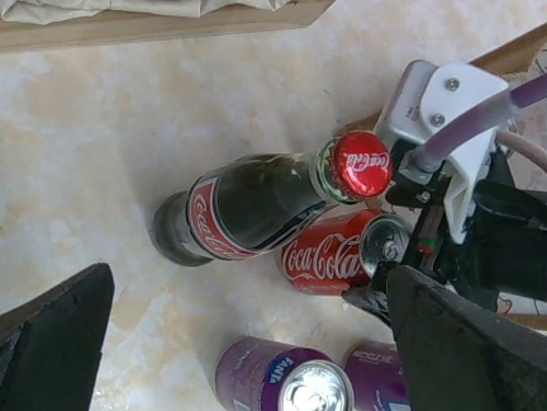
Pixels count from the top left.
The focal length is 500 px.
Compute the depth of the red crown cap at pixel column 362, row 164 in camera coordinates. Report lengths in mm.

190 millimetres.

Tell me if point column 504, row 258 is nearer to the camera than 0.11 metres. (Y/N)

N.

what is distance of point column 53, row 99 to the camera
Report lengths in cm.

38 centimetres.

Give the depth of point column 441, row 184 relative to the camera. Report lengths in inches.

9 inches.

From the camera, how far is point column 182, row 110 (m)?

0.42 metres.

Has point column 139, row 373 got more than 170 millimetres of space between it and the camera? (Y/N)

Y.

